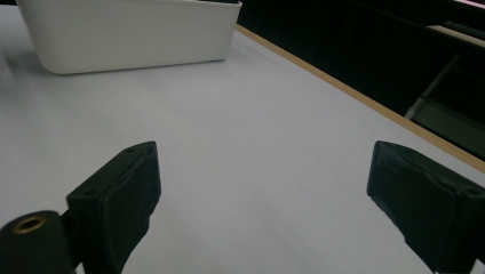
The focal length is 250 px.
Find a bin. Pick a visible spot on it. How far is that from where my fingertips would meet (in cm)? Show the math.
Where the fingertips would meet: at (261, 151), depth ≈ 11.2 cm
Bin: at (129, 34), depth ≈ 30.5 cm
Ahead = object depth - fingertip depth = 30.5 - 11.2 = 19.3 cm
Right of the fingertips ≈ -14.7 cm
Down from the fingertips ≈ -13.3 cm
Total distance = √(ahead² + right² + down²) = √(19.3² + (-14.7)² + (-13.3)²) = 27.7 cm
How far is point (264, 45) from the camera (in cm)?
62.4
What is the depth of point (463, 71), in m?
1.340
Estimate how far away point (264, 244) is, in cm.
18.9
